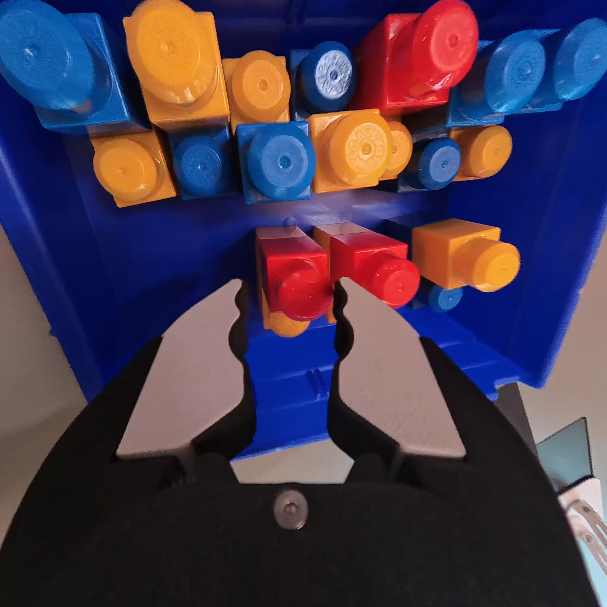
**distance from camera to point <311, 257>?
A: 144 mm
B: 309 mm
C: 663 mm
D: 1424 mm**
A: 144 mm

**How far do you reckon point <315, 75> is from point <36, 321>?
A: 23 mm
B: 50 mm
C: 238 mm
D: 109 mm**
C: 238 mm

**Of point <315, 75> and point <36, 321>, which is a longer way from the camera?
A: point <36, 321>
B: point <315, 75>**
A: point <36, 321>

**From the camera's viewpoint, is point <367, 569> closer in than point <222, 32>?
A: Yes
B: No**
A: Yes

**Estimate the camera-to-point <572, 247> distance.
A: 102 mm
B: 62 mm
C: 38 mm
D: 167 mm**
D: 167 mm

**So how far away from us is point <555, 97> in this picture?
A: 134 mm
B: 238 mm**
A: 134 mm

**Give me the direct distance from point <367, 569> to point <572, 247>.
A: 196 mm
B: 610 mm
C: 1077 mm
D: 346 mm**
A: 196 mm

